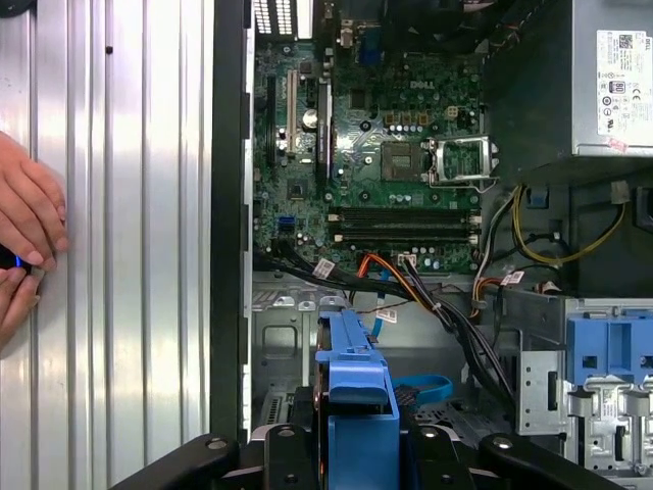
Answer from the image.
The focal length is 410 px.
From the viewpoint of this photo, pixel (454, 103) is forty-four centimetres away.
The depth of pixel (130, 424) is forty-four centimetres.
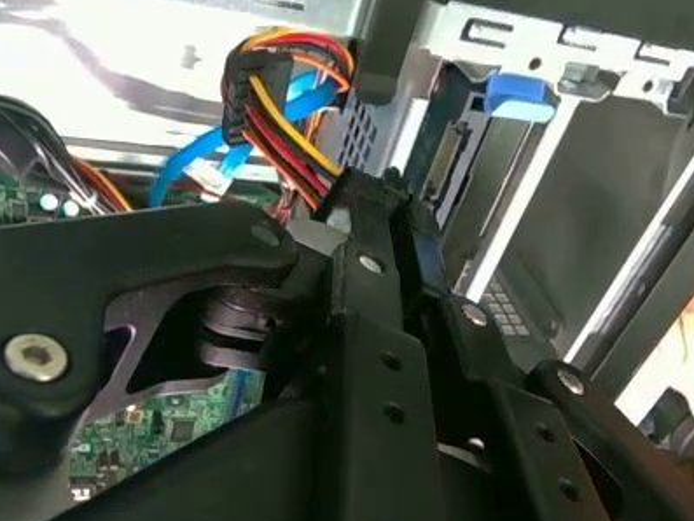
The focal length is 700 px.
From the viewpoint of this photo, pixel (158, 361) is eleven centimetres away.
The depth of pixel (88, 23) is twenty-nine centimetres.
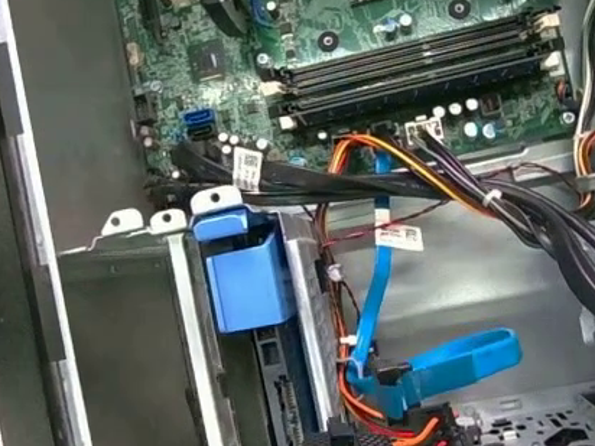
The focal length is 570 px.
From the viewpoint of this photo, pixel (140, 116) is thirty-four centimetres away.
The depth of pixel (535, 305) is thirty-three centimetres.
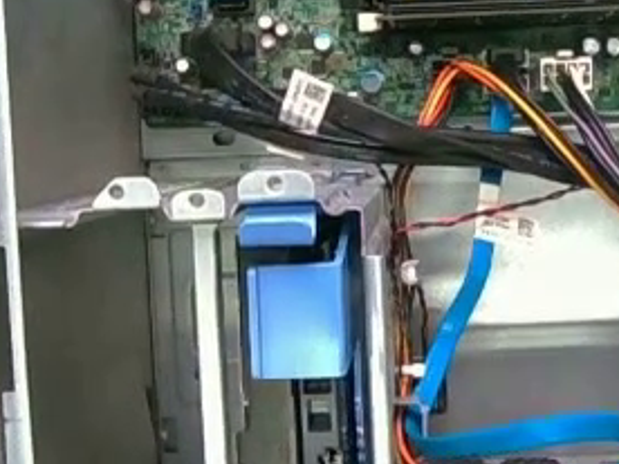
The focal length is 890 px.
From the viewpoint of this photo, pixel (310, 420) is twenty-two centimetres away.
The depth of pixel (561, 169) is twenty-nine centimetres.
